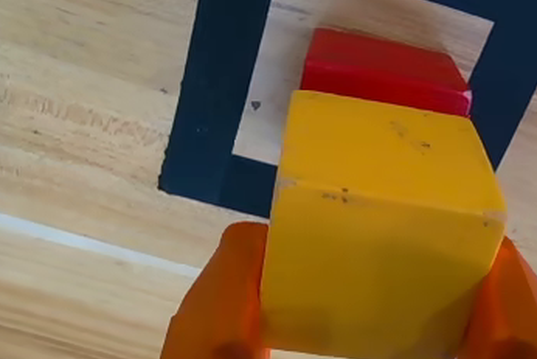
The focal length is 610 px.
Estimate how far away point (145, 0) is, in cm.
17.3
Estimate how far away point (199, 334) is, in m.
0.103
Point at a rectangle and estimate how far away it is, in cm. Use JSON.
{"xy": [245, 3], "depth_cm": 17.3}
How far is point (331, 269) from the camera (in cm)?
11.2
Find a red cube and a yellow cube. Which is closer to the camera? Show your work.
Red cube: pixel (384, 69), depth ~ 14.7 cm
Yellow cube: pixel (381, 226), depth ~ 10.7 cm
Compare the depths: 10.7 < 14.7
Closer: yellow cube
